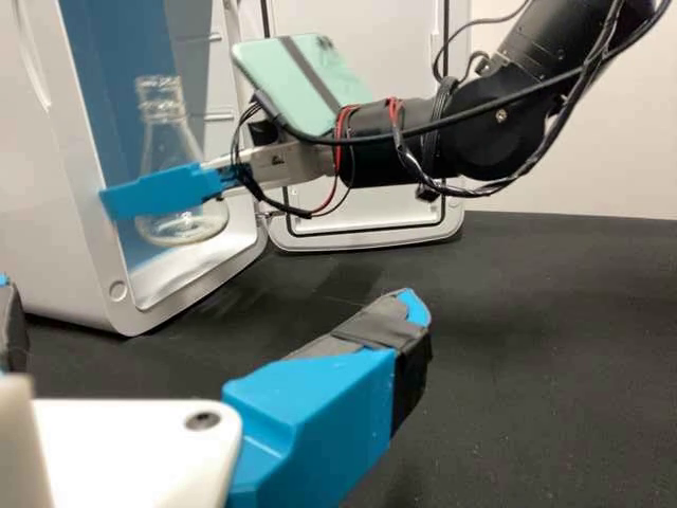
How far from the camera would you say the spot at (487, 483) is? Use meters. The depth is 0.283 metres.
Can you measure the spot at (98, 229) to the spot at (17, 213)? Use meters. Roughly 0.083 metres.
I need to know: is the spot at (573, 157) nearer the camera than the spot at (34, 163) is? No
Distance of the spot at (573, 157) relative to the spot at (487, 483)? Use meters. They're about 0.556 metres apart.
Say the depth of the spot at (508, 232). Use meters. Approximately 0.677 metres.
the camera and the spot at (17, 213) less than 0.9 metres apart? Yes
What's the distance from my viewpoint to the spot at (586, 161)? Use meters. I'd say 0.689 metres.
